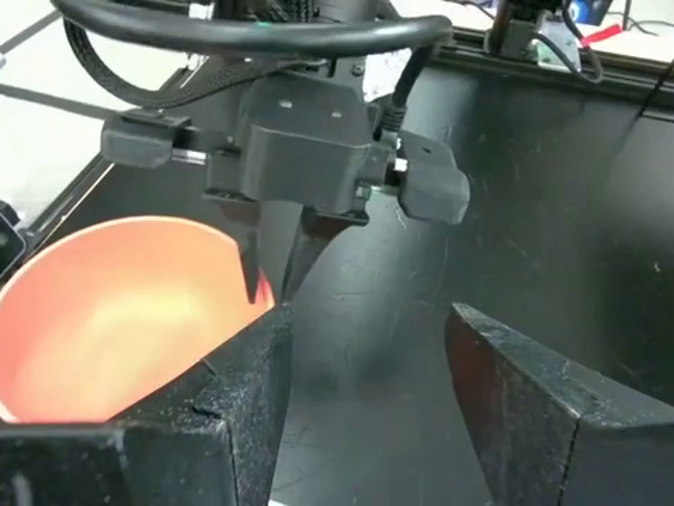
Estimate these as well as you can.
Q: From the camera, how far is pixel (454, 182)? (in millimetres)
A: about 234 millimetres
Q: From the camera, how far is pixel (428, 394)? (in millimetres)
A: about 307 millimetres
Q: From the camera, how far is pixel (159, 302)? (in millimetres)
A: about 317 millimetres
